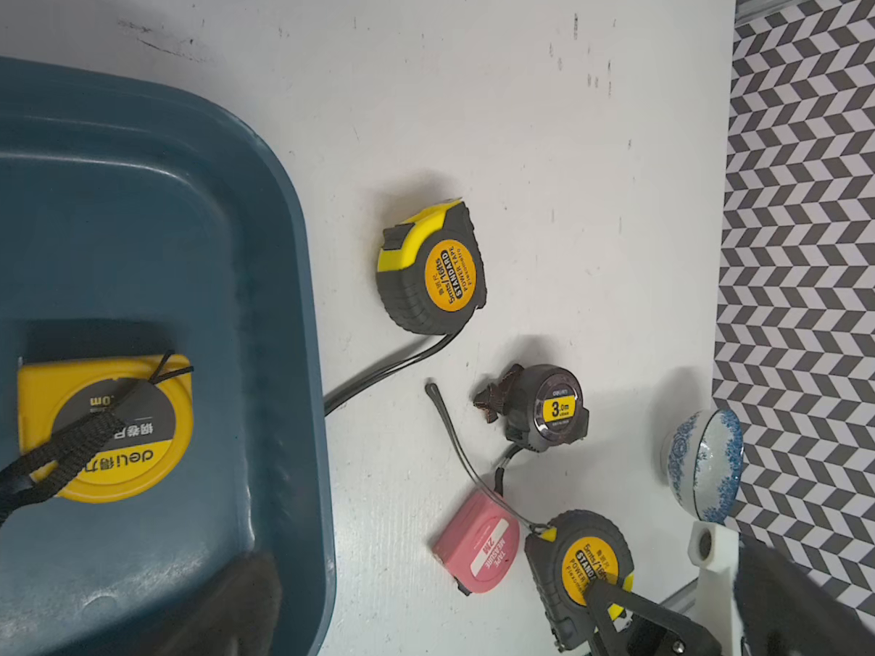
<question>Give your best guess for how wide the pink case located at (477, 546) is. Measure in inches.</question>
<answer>2.1 inches.</answer>
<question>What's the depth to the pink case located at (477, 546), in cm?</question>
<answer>34.7 centimeters.</answer>
